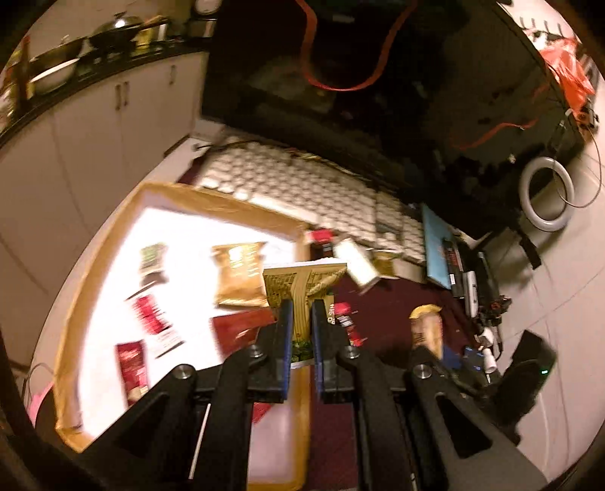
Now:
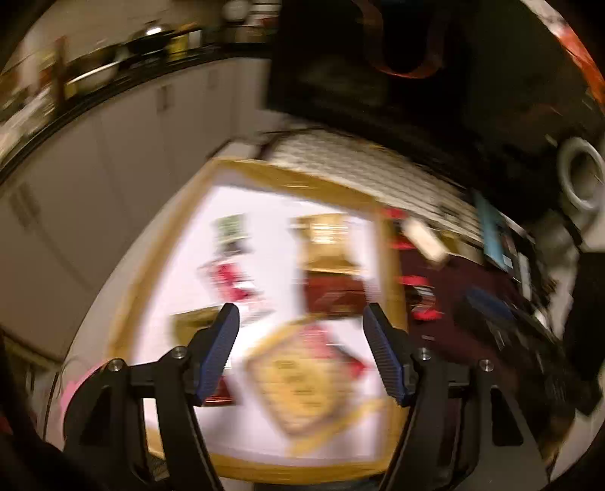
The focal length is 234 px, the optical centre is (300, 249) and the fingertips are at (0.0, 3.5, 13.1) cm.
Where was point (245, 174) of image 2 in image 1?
[170, 197]
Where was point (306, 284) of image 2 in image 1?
[218, 319]
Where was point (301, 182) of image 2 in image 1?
[225, 205]
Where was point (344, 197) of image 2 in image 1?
[269, 221]
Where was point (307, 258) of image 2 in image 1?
[223, 290]
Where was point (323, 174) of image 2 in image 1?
[251, 195]
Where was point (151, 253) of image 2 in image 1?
[78, 288]
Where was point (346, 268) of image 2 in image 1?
[261, 300]
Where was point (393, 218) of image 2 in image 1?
[323, 241]
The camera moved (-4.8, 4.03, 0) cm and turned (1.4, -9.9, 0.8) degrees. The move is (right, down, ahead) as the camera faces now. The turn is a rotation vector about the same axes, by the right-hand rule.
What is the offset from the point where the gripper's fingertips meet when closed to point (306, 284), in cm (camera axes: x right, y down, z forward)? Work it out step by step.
Same point in image 1: (218, 319)
Lens distortion: too large to triangulate
Depth by eye ≈ 21.9 cm
Right of the camera = (x - centre x) · depth / focal length = (306 - 300) · 21.9 / 234 = 0.6 cm
Down from the camera = (y - centre y) · depth / focal length = (284 - 249) · 21.9 / 234 = 3.3 cm
Offset = (right, down, depth) - fingertips = (0.6, 3.3, 21.9) - (0.0, 3.5, 13.1) = (0.6, -0.2, 8.8) cm
Between the fingers? no
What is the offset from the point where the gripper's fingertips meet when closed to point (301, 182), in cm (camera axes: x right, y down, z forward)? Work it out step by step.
Same point in image 1: (225, 205)
Lens distortion: too large to triangulate
Depth by eye ≈ 29.9 cm
Right of the camera ≈ 0.2 cm
Down from the camera ≈ -8.9 cm
Offset = (right, down, depth) - fingertips = (0.2, -8.9, 29.9) - (0.0, 3.5, 13.1) = (0.2, -12.4, 16.8) cm
Between the fingers? no
